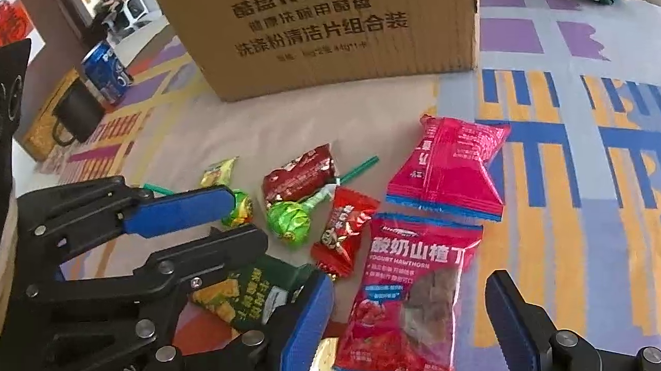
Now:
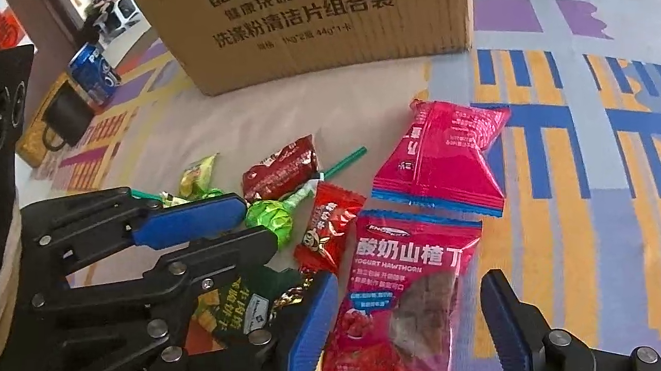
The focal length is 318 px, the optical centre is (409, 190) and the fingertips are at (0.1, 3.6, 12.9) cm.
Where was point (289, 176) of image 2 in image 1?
[308, 180]
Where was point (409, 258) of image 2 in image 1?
[418, 256]
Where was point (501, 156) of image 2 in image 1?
[501, 168]
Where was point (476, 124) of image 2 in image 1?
[480, 139]
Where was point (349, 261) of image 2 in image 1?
[363, 258]
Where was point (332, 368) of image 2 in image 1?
[345, 354]
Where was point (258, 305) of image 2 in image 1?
[278, 296]
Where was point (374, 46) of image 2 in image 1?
[387, 63]
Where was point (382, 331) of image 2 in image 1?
[393, 320]
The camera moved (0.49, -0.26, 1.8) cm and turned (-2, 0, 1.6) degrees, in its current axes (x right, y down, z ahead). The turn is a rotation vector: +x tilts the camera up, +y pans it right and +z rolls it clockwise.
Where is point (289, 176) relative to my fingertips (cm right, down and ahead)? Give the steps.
In image 1: (308, 180)
Lens distortion: too large to triangulate
Depth ~ 15.9 cm
Right of the camera ~ -6.3 cm
Down from the camera ~ -0.7 cm
Offset = (right, down, depth) - fingertips = (-6.3, -0.7, 15.9) - (0.1, 3.6, 12.9) = (-6.4, -4.3, 3.0) cm
Is that point where the fingertips would close? no
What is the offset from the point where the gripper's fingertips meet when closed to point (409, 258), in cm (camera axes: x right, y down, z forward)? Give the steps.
In image 1: (418, 256)
Lens distortion: small
Without the rotation = (418, 256) rotated by (2, 0, -1.6) degrees = (420, 244)
Disparity in y = 244 - 258 = -14 px
Pixels from centre = 244 - 190 = 54 px
Depth = (focal length * move down - pixels from centre * move ahead) / disparity = (318 * (-0.26) - 54 * 1.8) / (-14) = (-82.68 - 97.2) / (-14) = -179.88 / (-14) = 12.8 cm
Right of the camera = (x - centre x) * depth / focal length = (409 - 409) * 12.8 / 318 = 0.0 cm
Down from the camera = (y - centre y) * depth / focal length = (258 - 190) * 12.8 / 318 = 2.7 cm
Offset = (right, down, depth) - fingertips = (0.0, 2.7, 12.8) - (0.1, 3.6, 12.9) = (-0.1, -0.9, -0.1) cm
Is that point where the fingertips would close? yes
